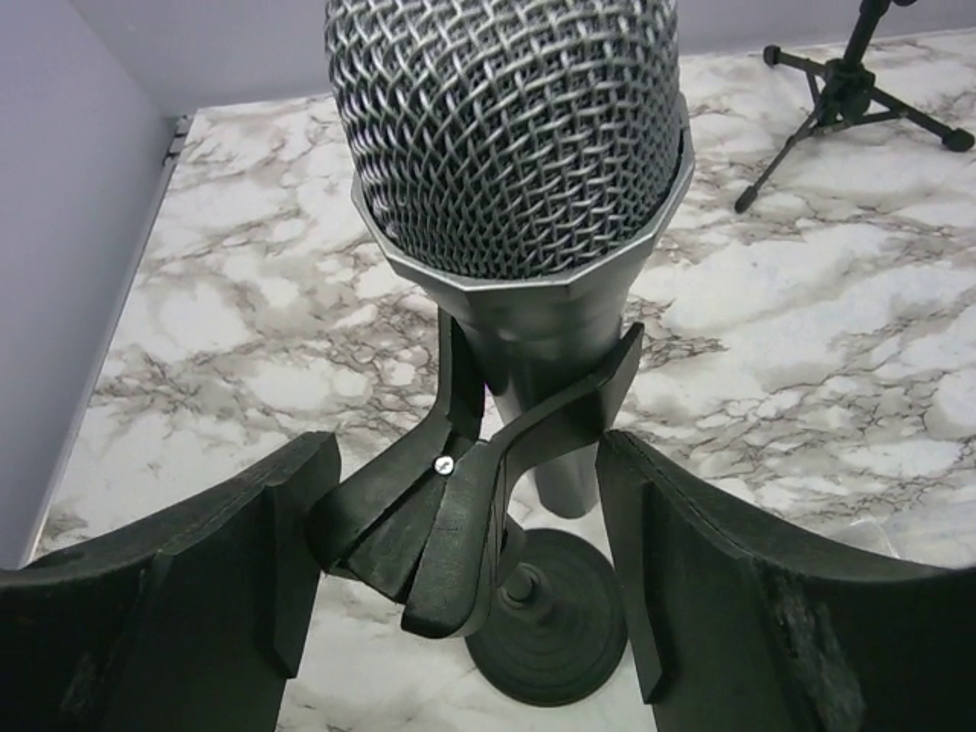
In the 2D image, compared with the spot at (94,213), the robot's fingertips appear lower.
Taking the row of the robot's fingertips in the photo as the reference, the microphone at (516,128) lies above it.
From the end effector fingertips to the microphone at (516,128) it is 85mm.
